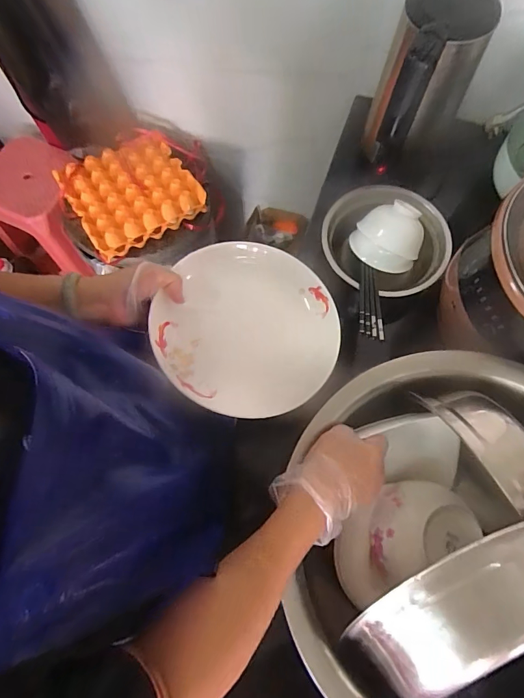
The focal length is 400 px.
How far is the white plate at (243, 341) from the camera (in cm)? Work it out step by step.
Edge pixels: (147, 330), (340, 330)
Physical span ≈ 23.8 cm
Span in the image = 340 − 147 = 193 px
Distance = focal length × physical span / span in the image = 400 × 23.8 / 193 = 49.3 cm
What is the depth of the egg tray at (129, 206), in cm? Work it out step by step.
Edge pixels: (81, 227), (188, 169)
Physical span ≈ 31.0 cm
Span in the image = √((188 − 81)² + (227 − 169)²) = 122 px
Distance = focal length × physical span / span in the image = 400 × 31.0 / 122 = 101.6 cm
